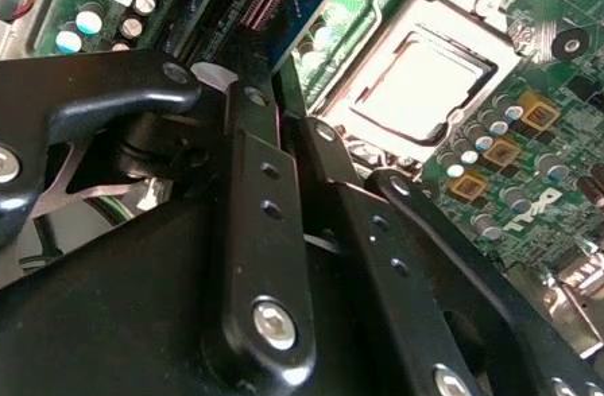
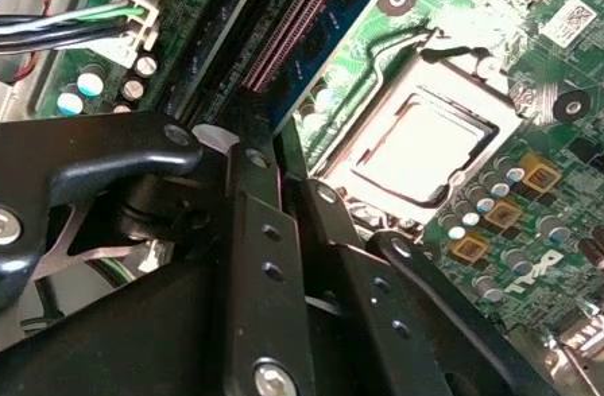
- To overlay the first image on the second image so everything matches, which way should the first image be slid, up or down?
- down
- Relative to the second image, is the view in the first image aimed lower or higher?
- lower
